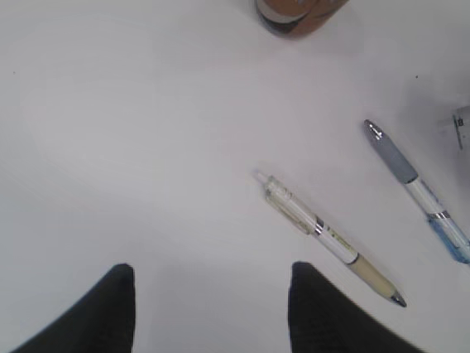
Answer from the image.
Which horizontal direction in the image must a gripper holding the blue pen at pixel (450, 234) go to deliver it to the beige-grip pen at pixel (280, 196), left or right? Left
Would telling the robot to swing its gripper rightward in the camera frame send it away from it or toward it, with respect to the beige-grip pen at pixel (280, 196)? Toward it
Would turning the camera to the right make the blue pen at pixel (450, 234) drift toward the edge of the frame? No
